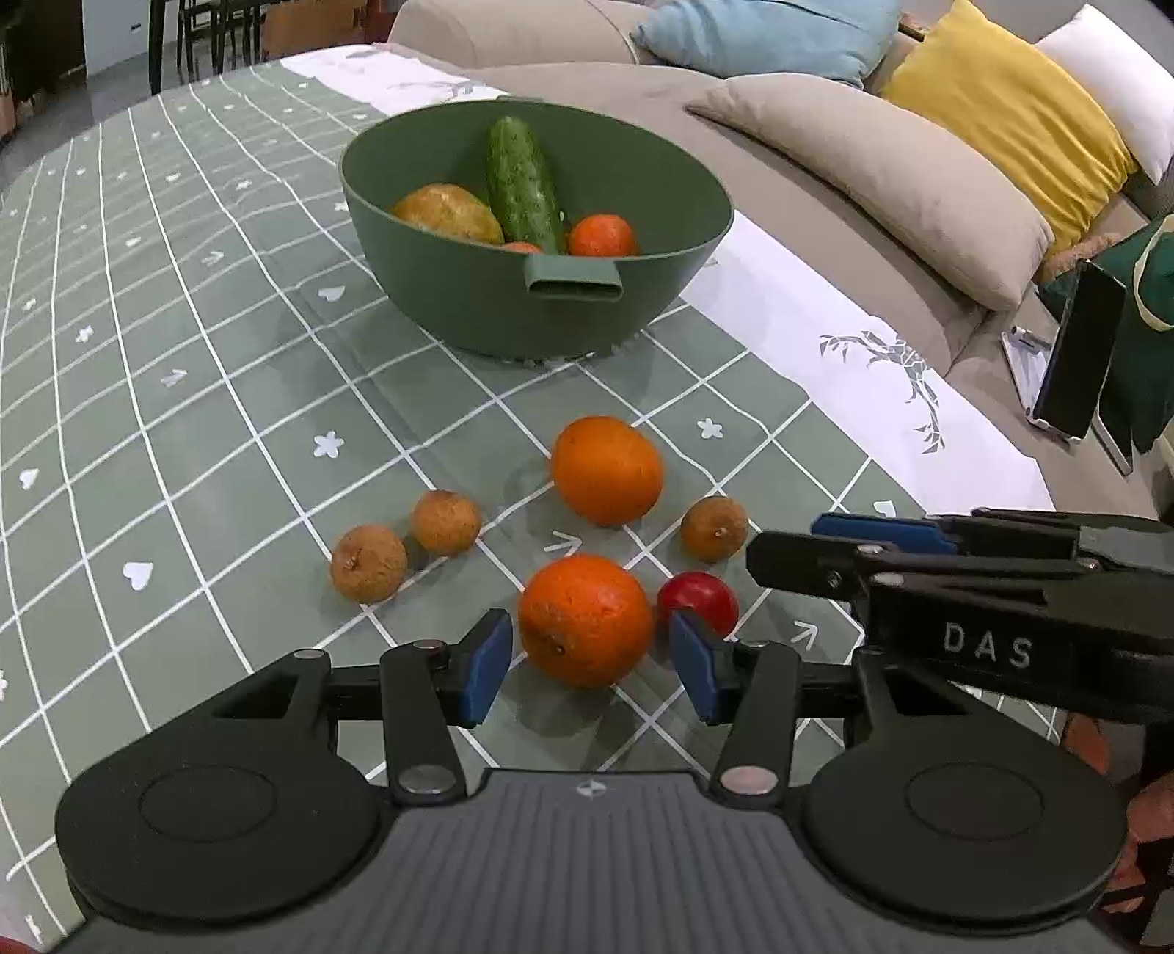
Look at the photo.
Which is the narrower of the two in the real world, the yellowish fruit at x=446, y=521 or the bowl at x=491, y=299? -> The yellowish fruit.
The location of the small orange fruit at x=585, y=614: how do I move the yellowish fruit at x=446, y=521 there, using the camera's left/right, up/down and forward/back? -> 0.048 m right, then 0.024 m down, then 0.034 m back.
Using the cucumber as the anchor, which vertical direction in the image is the yellowish fruit at x=446, y=521? Answer up or down. -> Down.
